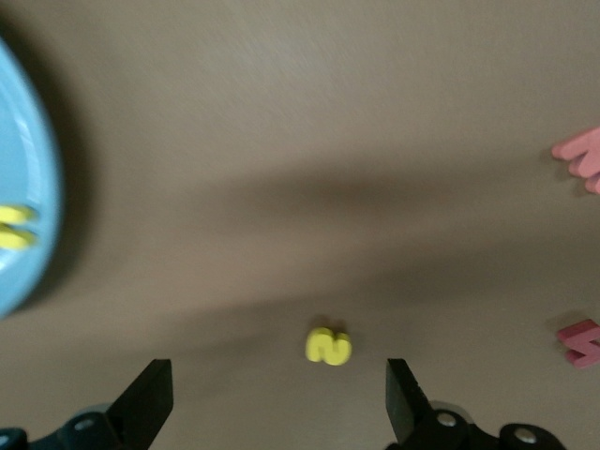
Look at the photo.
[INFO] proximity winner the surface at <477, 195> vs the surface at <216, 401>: surface at <477, 195>
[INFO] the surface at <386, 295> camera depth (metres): 0.213
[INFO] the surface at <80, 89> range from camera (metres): 0.183
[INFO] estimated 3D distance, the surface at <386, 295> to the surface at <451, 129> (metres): 0.098
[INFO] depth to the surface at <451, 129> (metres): 0.186
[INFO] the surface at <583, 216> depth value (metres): 0.197
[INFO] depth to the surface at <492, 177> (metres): 0.192
